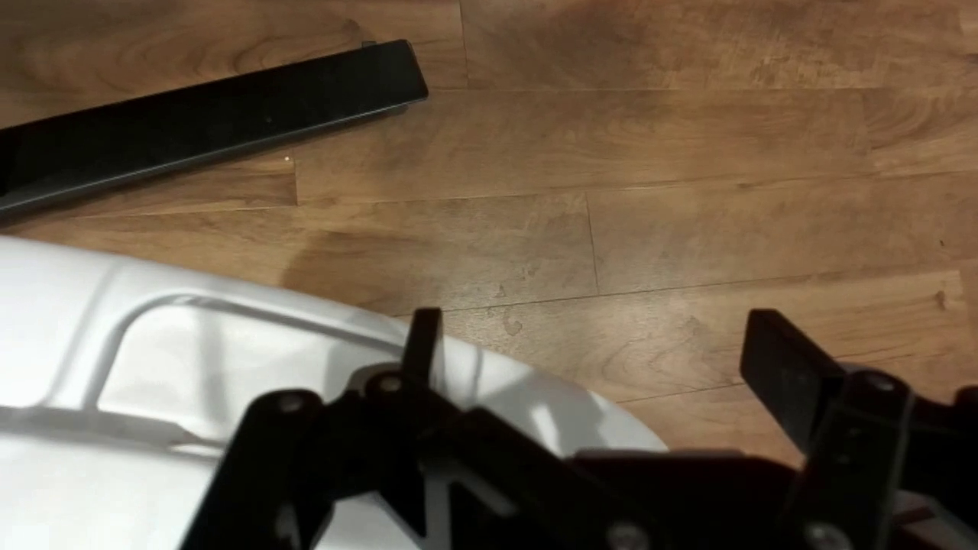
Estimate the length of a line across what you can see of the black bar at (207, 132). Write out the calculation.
Physical size ≈ 8.5 cm
Edge pixels: (195, 85), (215, 159)
Apparent size = √((215 - 195)² + (159 - 85)²) = 77 px
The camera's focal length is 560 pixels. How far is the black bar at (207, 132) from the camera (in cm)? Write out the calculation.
Depth = focal length · physical size / apparent size = 560 · 8.5 / 77 = 61.8 cm
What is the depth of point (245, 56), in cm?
72.1
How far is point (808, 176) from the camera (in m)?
0.886
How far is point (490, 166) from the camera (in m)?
0.777
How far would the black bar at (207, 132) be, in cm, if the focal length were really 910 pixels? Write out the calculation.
Depth = focal length · physical size / apparent size = 910 · 8.5 / 77 = 100.5 cm
